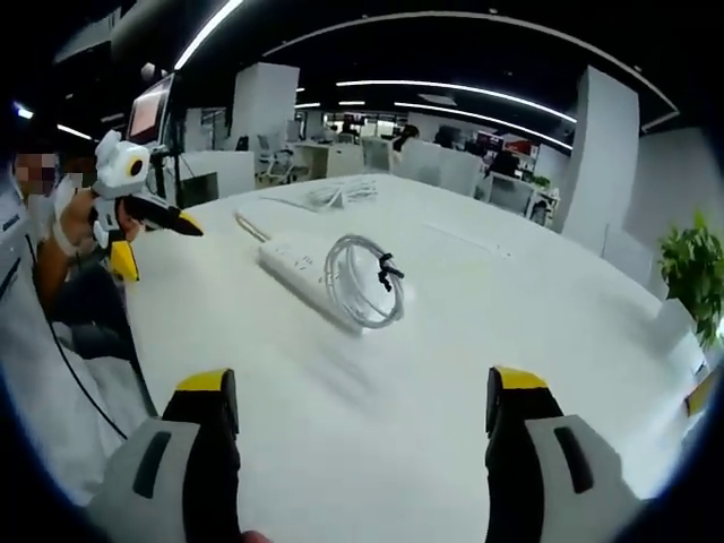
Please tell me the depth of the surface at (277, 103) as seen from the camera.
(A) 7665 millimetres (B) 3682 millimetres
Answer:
B
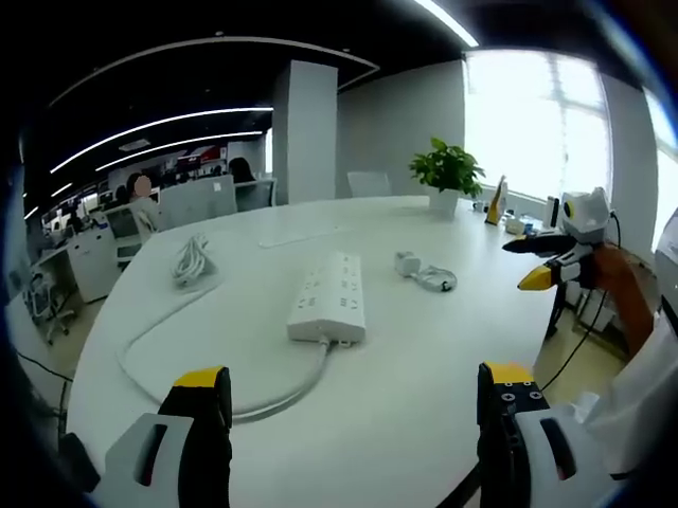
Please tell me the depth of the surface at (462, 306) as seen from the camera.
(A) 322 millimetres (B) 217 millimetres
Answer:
A
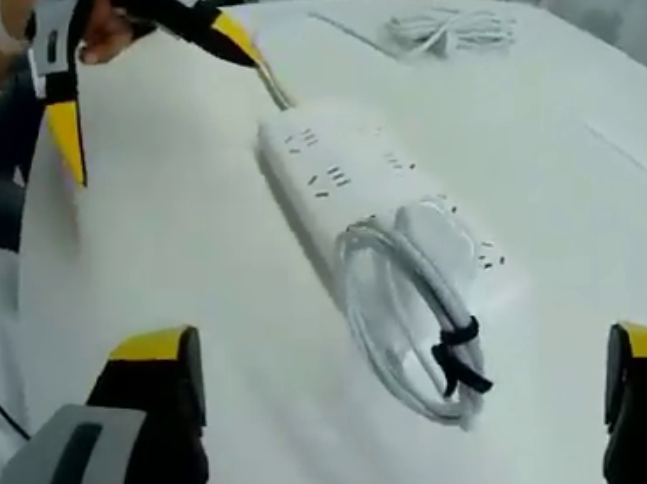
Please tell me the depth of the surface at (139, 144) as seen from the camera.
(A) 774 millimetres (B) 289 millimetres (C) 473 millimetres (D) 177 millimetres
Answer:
B
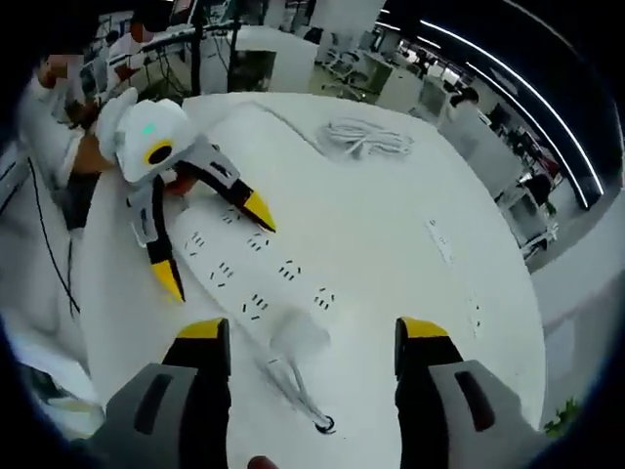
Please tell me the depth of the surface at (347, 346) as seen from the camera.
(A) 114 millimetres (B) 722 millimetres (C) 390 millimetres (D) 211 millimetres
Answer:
D
